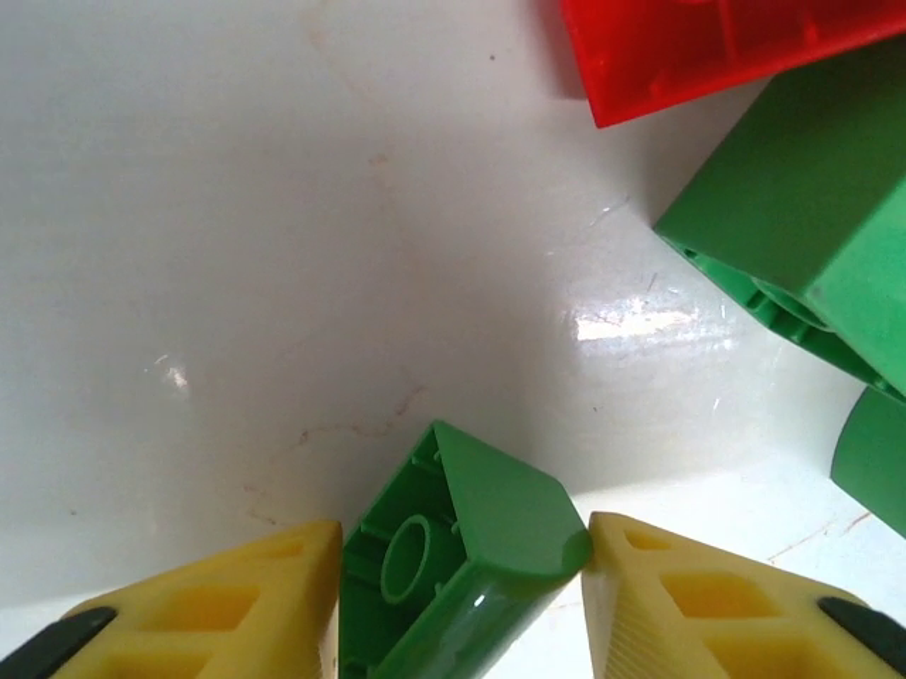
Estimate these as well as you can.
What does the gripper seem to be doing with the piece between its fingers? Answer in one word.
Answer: Grasping
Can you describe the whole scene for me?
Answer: A gripper with two yellow fingers is holding a hollow green toy brick over a shiny, pale surface with faint reddish marks and scratches. More green pieces sit along the right side, and part of a red one shows in the top right corner.
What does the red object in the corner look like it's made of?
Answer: Hard, glossy plastic
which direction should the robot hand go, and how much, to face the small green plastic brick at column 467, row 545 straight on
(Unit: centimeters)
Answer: right 0.0 and up 1.7
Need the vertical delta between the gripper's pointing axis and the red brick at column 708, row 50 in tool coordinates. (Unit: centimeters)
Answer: up 7.4
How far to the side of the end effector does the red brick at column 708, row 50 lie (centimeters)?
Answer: right 2.8
